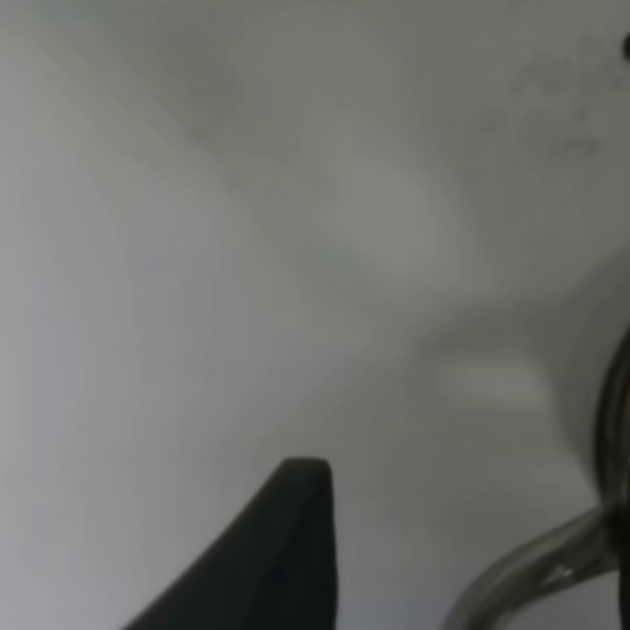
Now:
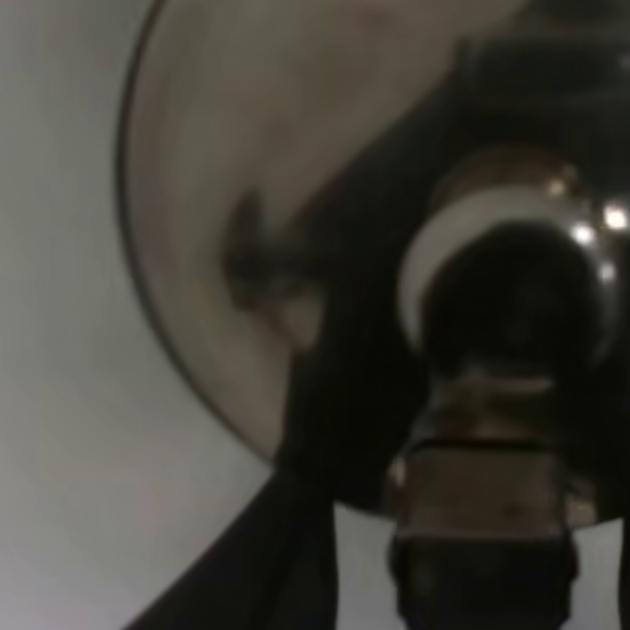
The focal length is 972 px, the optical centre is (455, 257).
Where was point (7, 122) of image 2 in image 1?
[380, 485]
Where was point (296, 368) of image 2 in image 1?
moved
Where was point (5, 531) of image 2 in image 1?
out of view
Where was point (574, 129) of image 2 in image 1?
out of view
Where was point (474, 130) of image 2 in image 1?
out of view
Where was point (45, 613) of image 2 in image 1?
out of view
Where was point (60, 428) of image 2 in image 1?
out of view
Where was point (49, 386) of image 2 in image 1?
out of view
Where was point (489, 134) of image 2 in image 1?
out of view
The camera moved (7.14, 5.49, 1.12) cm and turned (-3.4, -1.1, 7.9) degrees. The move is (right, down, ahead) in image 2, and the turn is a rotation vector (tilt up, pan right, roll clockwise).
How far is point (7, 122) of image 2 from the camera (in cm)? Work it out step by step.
Match in image 1: (380, 485)
Lens distortion: small
Without the rotation = (380, 485) rotated by (3.4, 1.1, -7.9) degrees = (427, 432)
Parallax in x = 427 - 7 = 420 px
Pixels from centre = 427 - 455 = -28 px
Depth = (focal length * move right - pixels from centre * move ahead) / parallax = (972 * 7.14 - (-28) * 1.12) / 420 = (6940.08 - (-31.36)) / 420 = 6971.44 / 420 = 16.6 cm
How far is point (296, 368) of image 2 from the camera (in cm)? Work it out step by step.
Match in image 1: it moved, so can't triangulate
Depth by eye ~ 10.7 cm
